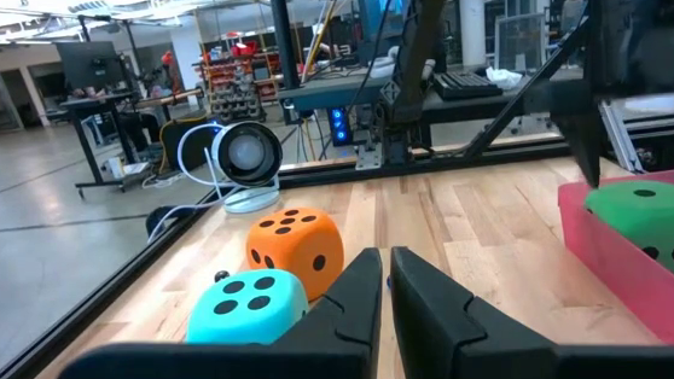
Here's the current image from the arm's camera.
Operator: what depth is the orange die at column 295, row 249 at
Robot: around 38.7 centimeters
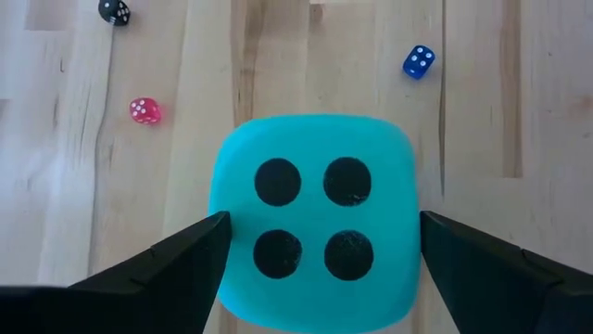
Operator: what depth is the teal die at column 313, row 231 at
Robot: around 10.6 centimeters
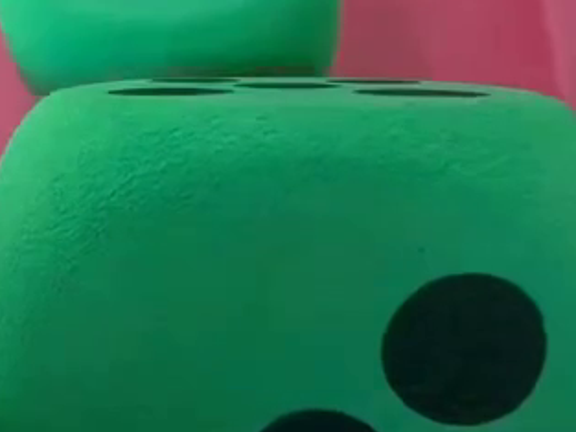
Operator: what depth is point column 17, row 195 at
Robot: around 6.1 centimeters
